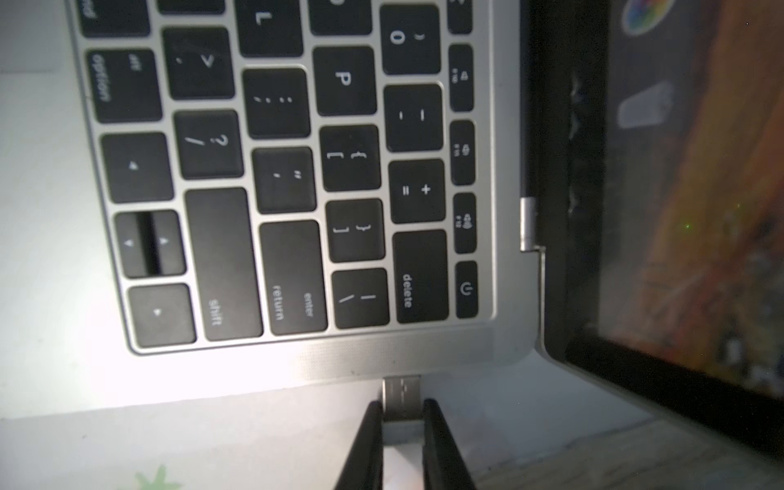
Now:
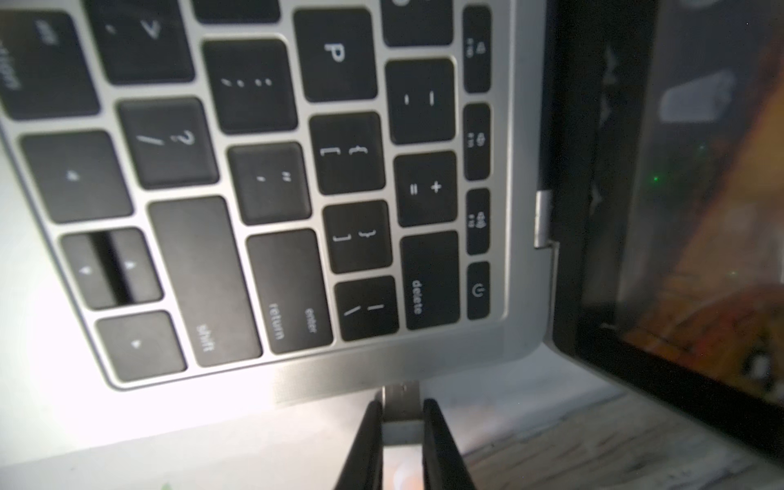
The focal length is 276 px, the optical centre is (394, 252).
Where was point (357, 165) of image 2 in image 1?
[357, 167]
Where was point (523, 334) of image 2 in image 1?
[514, 338]
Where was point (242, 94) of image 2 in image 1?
[268, 108]
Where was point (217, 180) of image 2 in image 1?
[241, 175]
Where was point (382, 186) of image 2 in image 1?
[378, 187]
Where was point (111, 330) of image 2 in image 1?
[139, 297]
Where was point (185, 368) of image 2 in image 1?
[195, 339]
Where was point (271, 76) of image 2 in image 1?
[292, 95]
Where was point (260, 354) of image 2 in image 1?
[261, 333]
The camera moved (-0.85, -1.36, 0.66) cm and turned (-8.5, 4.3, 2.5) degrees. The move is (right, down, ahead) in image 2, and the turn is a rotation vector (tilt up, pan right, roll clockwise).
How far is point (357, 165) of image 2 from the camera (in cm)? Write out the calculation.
Same point in image 1: (357, 167)
Lens distortion: small
Without the rotation = (357, 167) rotated by (8.5, -4.3, -2.5) degrees = (328, 120)
Shift in y = 120 - 165 = -45 px
Pixels from centre = 120 - 252 = -132 px
Depth = (focal length * move down - pixels from centre * move ahead) / shift = (276 * (-1.36) - (-132) * 0.66) / (-45) = (-375.36 - (-87.12)) / (-45) = -288.24 / (-45) = 6.4 cm
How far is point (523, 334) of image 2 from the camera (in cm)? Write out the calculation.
Same point in image 1: (514, 338)
Lens distortion: small
Without the rotation = (514, 338) rotated by (8.5, -4.3, -2.5) degrees = (489, 288)
Shift in y = 288 - 334 = -46 px
Pixels from centre = 288 - 252 = 36 px
Depth = (focal length * move down - pixels from centre * move ahead) / shift = (276 * (-1.36) - 36 * 0.66) / (-46) = (-375.36 - 23.76) / (-46) = -399.12 / (-46) = 8.7 cm
